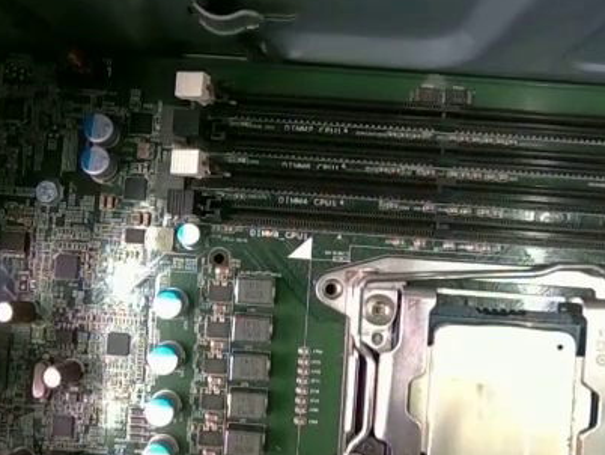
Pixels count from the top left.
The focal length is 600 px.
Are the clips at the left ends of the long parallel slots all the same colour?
No, some of the clips are white and others are black.
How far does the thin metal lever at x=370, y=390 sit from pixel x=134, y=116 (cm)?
10.1 cm
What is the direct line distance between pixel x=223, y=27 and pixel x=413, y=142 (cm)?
6.0 cm
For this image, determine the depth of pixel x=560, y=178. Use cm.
17.2 cm
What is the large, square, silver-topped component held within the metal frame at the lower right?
A computer processor (CPU)
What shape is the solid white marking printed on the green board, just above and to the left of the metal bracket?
A triangle
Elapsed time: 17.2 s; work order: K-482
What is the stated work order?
The stated work order is K-482.
